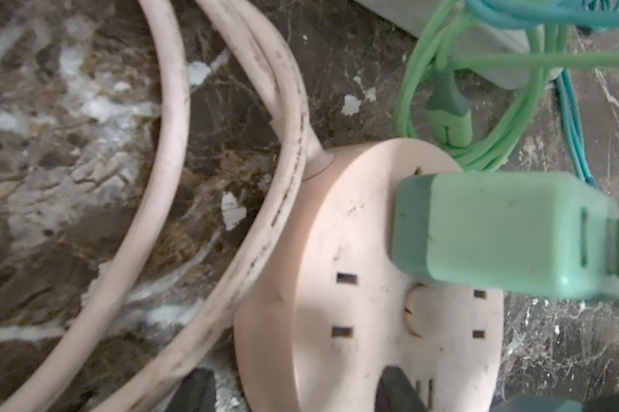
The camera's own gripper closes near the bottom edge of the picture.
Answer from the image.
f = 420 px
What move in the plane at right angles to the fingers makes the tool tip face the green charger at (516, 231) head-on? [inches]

right: 2.0, up: 1.2

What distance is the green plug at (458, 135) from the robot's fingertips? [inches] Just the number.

4.3

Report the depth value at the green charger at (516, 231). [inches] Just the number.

3.7

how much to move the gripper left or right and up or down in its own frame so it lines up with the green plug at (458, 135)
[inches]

right: 2.6, up: 0.9

